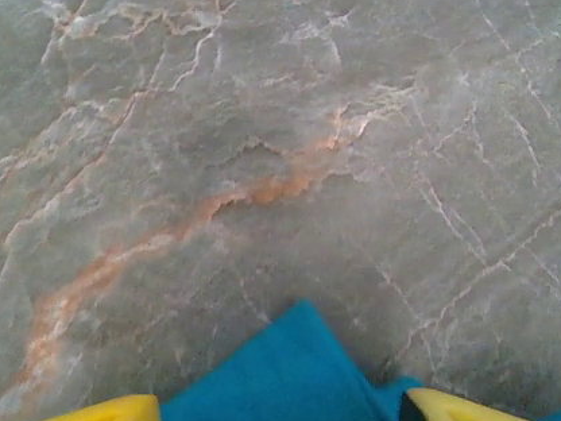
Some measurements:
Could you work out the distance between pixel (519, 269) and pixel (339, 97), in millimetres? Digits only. 56
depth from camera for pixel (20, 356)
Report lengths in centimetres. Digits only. 10.9
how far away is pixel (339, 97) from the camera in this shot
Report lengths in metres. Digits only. 0.112
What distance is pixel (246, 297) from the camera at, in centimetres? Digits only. 11.3
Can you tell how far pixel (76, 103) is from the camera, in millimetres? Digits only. 106
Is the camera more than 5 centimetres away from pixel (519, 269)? Yes
